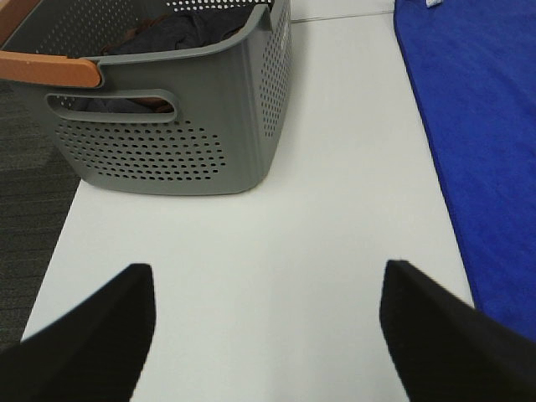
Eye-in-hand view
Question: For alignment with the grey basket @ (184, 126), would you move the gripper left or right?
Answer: Left, I think.

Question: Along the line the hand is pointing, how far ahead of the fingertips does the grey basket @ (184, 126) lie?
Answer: Approx. 268 mm.

